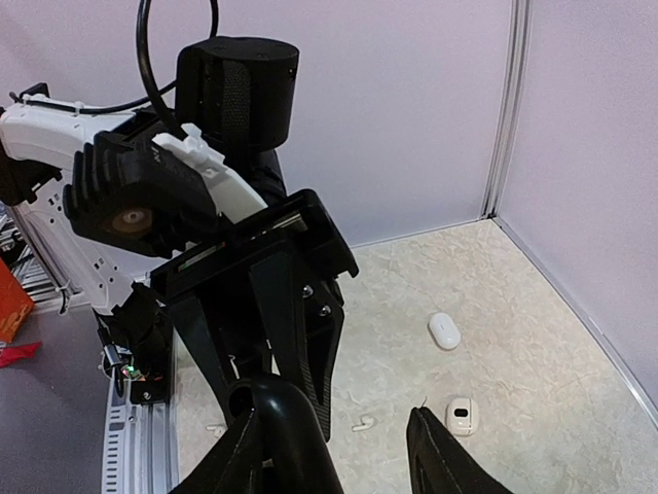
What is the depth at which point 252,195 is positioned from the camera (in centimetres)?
16.1

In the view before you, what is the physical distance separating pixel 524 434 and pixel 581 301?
316 mm

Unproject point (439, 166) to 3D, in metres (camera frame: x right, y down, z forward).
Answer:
(0.231, -0.168, 0.708)

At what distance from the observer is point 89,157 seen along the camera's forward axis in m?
0.09

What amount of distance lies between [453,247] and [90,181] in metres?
0.69

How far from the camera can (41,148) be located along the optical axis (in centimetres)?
24.0

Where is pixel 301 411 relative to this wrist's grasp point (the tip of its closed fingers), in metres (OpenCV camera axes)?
(-0.010, 0.000, 0.010)

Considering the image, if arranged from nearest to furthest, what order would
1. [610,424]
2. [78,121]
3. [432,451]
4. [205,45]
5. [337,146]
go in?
[432,451]
[205,45]
[78,121]
[610,424]
[337,146]

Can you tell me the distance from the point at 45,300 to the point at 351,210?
2.457 ft

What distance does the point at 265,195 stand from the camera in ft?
0.65

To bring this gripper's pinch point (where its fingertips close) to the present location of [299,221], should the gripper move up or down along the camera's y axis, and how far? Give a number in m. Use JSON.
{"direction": "up", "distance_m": 0.064}

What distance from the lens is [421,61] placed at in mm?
555

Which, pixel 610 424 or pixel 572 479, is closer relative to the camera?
pixel 572 479

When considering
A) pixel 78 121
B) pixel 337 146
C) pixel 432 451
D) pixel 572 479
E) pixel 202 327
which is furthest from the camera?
pixel 337 146

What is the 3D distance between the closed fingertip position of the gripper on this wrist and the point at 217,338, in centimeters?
7.3

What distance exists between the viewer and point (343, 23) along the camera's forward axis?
0.48m

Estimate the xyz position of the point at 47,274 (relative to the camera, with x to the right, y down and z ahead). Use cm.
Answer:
(-62.0, 6.3, 59.5)

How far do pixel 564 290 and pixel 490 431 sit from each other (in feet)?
1.15

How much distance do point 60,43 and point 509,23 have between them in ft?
2.63

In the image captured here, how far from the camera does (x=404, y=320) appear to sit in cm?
56.9

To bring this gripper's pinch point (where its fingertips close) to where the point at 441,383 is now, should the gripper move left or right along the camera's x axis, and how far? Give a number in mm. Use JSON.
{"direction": "right", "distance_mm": 163}

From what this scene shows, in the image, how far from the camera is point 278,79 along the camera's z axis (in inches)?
6.87

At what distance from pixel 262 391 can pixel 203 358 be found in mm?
45

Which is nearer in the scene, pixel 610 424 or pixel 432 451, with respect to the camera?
pixel 432 451

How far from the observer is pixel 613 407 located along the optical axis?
1.268ft

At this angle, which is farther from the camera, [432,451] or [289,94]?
[289,94]

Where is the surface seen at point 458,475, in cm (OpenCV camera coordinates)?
(2.6, 4.7, 5.7)
